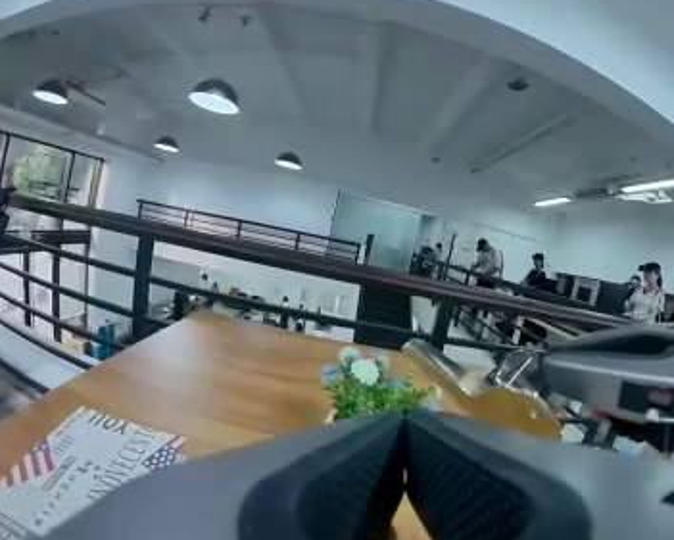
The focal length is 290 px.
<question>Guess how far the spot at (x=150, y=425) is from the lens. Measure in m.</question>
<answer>0.393 m from the camera.</answer>
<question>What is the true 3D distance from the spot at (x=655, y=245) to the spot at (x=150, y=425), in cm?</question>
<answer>About 587.8 cm.</answer>
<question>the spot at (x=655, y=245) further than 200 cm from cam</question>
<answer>yes</answer>
